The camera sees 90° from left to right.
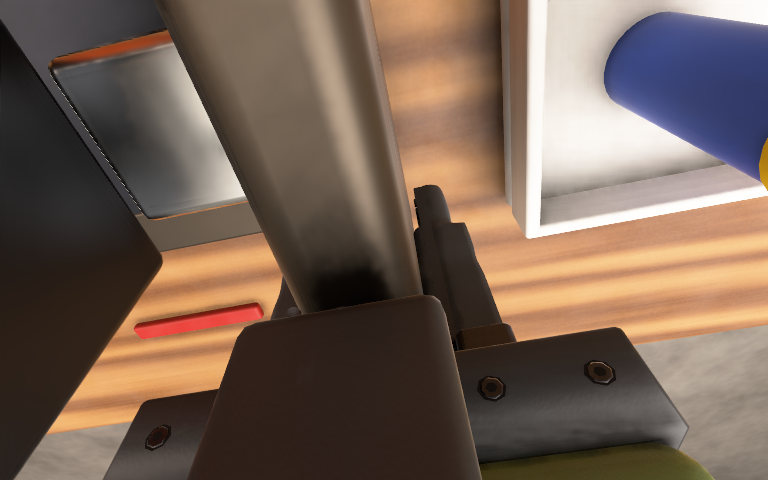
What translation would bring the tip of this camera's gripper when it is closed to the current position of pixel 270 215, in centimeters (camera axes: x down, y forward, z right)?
(0.3, -9.9, -1.6)

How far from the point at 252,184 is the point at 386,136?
0.070 feet

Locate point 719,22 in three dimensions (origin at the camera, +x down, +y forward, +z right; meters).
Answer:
(-0.105, 0.187, 0.163)

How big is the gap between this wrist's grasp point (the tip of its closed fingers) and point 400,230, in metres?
0.09

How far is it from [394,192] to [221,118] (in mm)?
27

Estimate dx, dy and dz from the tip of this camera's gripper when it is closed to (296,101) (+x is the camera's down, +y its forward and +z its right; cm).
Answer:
(-1.1, -10.9, -1.0)

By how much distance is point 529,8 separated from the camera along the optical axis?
18.8 cm

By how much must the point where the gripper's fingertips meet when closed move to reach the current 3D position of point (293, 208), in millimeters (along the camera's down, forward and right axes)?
(2, -100, -12)

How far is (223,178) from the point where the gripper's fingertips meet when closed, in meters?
0.08

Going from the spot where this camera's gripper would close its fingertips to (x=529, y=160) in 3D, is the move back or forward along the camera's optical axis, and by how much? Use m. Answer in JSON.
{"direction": "forward", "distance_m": 0.076}

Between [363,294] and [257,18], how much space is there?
4.4cm

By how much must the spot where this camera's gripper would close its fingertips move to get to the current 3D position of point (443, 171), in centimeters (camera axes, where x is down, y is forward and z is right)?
(-4.7, 14.3, 4.8)

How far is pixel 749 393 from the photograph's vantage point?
6.314 feet

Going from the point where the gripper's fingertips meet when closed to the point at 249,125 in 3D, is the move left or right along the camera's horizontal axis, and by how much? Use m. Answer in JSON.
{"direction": "left", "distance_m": 0.017}

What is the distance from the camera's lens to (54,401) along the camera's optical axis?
0.14 meters

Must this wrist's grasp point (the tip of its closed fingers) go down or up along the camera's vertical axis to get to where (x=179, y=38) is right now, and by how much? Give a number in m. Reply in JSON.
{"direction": "up", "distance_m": 0.018}

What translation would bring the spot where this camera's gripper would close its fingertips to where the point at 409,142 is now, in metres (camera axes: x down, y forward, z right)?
(-0.066, 0.129, 0.020)

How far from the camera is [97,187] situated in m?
0.18

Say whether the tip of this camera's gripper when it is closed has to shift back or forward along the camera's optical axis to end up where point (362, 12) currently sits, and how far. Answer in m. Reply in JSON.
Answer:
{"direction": "back", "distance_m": 0.108}

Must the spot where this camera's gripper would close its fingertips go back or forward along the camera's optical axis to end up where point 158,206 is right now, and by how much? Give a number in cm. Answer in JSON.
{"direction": "forward", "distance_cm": 3.4}
